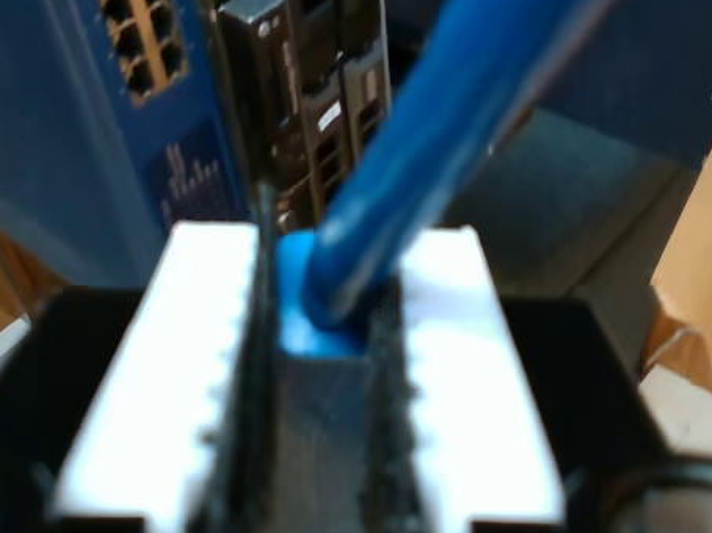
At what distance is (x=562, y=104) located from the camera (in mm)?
565

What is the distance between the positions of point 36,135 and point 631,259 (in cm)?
109.9

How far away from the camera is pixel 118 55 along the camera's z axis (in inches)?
13.21

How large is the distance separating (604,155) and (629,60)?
0.669m

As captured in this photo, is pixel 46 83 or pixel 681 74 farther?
pixel 681 74

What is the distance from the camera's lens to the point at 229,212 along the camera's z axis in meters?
0.417

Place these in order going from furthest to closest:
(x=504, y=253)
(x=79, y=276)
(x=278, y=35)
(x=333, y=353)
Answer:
(x=504, y=253), (x=79, y=276), (x=278, y=35), (x=333, y=353)

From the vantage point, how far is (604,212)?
3.774 feet

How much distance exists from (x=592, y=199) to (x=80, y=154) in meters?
0.835

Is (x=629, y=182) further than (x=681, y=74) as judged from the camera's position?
Yes

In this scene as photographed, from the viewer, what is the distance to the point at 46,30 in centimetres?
33.3

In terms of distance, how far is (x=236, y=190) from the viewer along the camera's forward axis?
1.359 ft

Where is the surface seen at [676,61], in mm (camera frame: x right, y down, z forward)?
(165, -105, 495)

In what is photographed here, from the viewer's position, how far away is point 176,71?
35.8cm

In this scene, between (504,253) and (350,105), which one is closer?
(350,105)

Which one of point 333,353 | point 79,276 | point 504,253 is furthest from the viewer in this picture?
point 504,253

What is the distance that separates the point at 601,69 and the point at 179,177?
263 millimetres

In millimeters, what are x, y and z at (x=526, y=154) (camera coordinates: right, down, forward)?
(203, -134, 1139)

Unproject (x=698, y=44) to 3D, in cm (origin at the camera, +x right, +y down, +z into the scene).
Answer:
(17.1, -11.1, 48.1)

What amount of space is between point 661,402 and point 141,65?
179.6cm

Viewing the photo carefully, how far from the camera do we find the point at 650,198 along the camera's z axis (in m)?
1.260

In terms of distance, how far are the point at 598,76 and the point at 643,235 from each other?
0.858m

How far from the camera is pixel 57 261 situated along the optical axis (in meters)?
0.497
